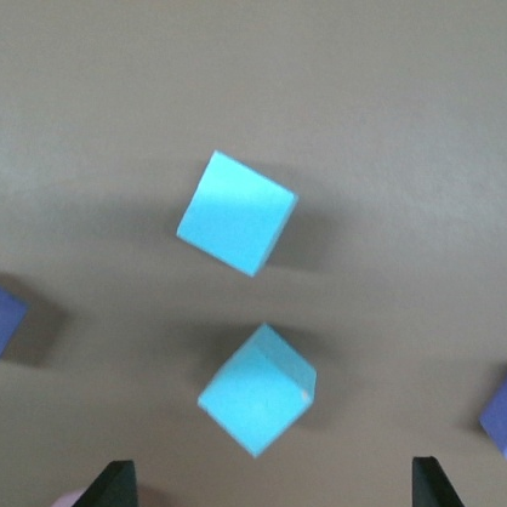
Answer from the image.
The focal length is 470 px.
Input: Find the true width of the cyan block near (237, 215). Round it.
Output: Around 0.06 m.
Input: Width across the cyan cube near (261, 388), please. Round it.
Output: Around 0.08 m.
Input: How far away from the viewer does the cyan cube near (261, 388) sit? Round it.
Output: Around 0.33 m.
